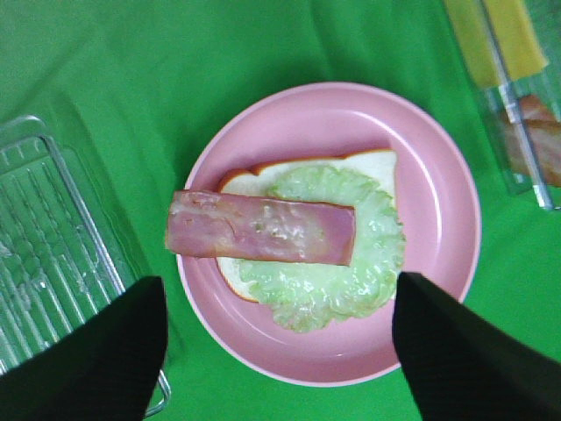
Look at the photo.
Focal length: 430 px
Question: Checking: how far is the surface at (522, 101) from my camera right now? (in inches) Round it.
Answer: Estimated at 13 in.

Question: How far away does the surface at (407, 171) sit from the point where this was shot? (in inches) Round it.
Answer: Around 12 in.

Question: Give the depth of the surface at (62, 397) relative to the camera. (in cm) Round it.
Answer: Looks like 7 cm.

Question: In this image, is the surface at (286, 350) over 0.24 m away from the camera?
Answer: yes

